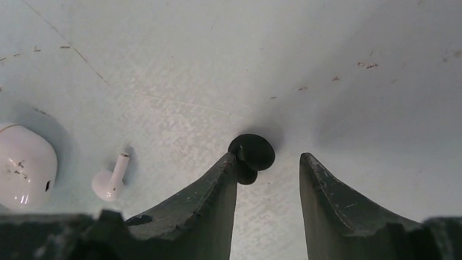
How deep is the white earbud @ (x=109, y=181) relative to the fingertips, in the gripper's pointing direction? Use a full sentence.
The axial distance from the jaws to the white earbud @ (x=109, y=181) is 9 mm.
How far to the left or right of where the gripper is pointing is the closed white case @ (x=15, y=165)? Use a full sentence.
I need to move sideways to line up with the closed white case @ (x=15, y=165), and the move is 141 mm left.
Say the depth of the closed white case @ (x=15, y=165). Use a full sentence.
The distance from the camera to the closed white case @ (x=15, y=165) is 178 mm.
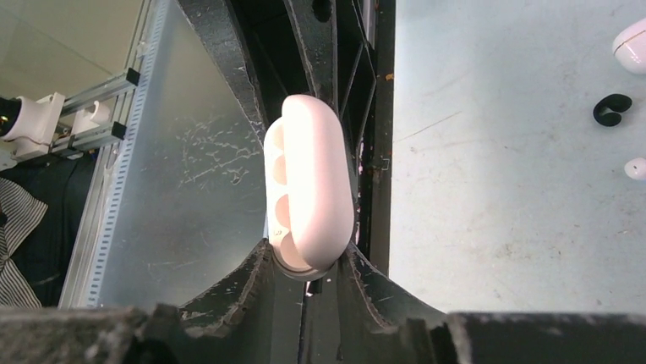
How deep is the closed white case @ (x=639, y=42) relative to the fingertips, in the gripper's pointing direction? Use a full sentence.
The axial distance from the jaws to the closed white case @ (x=639, y=42) is 203 mm.
How far to the left or right of where the gripper is pointing is the closed white case @ (x=639, y=42)? Use a full sentence.
I need to move sideways to line up with the closed white case @ (x=639, y=42), and the move is 268 mm right.
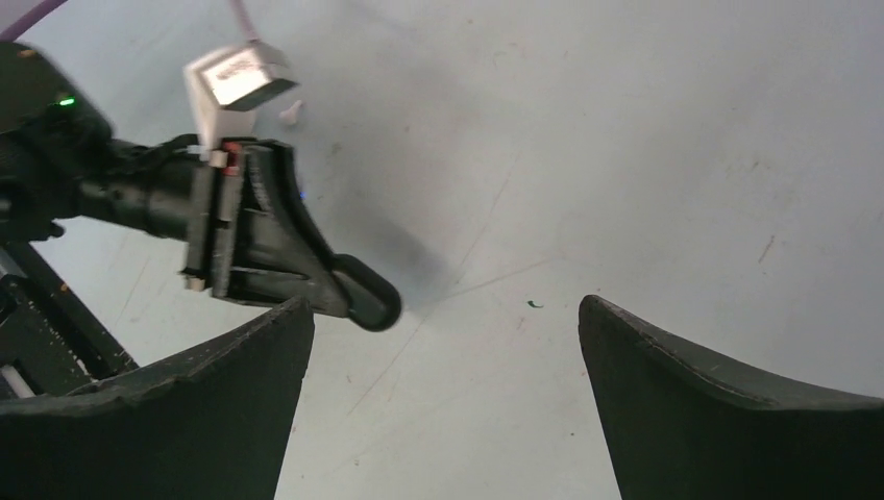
How deep is the tiny white plastic earbud @ (x=290, y=114) relative to the fingertips, in the gripper's pointing direction? Use a full sentence.
The axial distance from the jaws to the tiny white plastic earbud @ (x=290, y=114) is 306 mm.
How far to the left or right of where the gripper is pointing is the tiny white plastic earbud @ (x=290, y=114)? Use a full sentence.
I need to move sideways to line up with the tiny white plastic earbud @ (x=290, y=114), and the move is 153 mm left.
